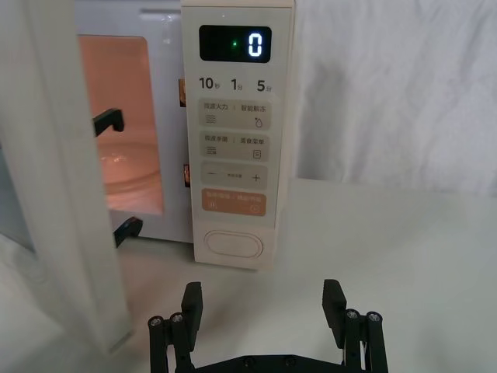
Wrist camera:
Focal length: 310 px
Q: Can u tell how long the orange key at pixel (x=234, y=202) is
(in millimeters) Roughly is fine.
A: 58
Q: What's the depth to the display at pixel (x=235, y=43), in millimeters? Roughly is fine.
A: 219
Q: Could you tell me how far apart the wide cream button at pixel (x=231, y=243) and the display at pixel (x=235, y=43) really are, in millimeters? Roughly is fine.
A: 175
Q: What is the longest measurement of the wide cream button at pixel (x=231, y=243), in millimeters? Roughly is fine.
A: 58
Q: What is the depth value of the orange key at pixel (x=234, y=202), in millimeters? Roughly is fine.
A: 276
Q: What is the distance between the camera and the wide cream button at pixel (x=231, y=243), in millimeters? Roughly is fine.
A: 296
